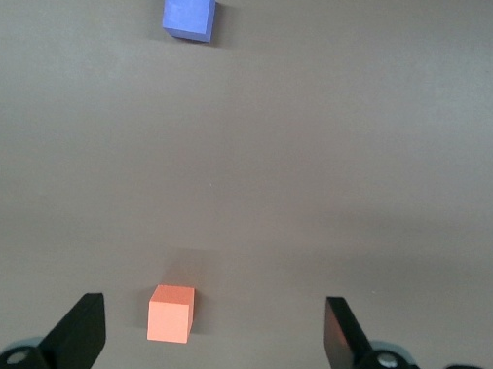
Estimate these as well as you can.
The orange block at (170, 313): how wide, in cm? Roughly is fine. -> 7 centimeters
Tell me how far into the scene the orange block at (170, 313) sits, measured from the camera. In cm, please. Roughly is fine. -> 57 centimeters
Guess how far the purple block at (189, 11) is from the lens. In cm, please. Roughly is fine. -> 50 centimeters
